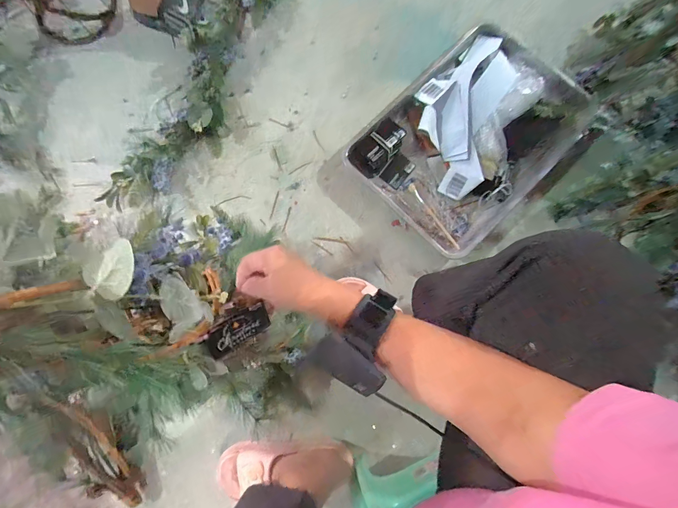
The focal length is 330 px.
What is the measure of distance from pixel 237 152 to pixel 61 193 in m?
0.41

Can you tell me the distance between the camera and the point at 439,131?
731 mm

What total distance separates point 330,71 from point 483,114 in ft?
1.19

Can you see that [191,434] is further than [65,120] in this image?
No

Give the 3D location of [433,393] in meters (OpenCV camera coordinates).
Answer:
(0.084, 0.123, 0.290)

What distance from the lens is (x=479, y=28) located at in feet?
2.50

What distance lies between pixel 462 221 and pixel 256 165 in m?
0.48

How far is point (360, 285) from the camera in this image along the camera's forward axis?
2.186ft

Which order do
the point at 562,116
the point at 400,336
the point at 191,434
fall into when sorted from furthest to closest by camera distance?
the point at 562,116 > the point at 191,434 > the point at 400,336

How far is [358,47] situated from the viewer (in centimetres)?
77.7

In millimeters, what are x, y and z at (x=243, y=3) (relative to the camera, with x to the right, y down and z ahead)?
(-221, -583, 761)

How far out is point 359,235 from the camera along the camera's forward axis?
718mm

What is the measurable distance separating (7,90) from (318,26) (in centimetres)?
74.8

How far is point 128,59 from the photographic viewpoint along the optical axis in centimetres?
81.5

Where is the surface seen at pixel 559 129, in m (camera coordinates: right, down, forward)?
(0.517, -0.291, 0.767)

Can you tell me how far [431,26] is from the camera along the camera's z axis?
0.83 meters

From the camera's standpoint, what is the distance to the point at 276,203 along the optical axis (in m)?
0.73

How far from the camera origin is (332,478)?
55.3 cm

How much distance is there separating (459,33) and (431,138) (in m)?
0.32

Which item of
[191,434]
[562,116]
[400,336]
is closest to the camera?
[400,336]

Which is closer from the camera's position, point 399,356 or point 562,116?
point 399,356

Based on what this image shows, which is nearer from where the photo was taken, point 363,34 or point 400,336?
point 400,336

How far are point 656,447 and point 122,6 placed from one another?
123.8 centimetres
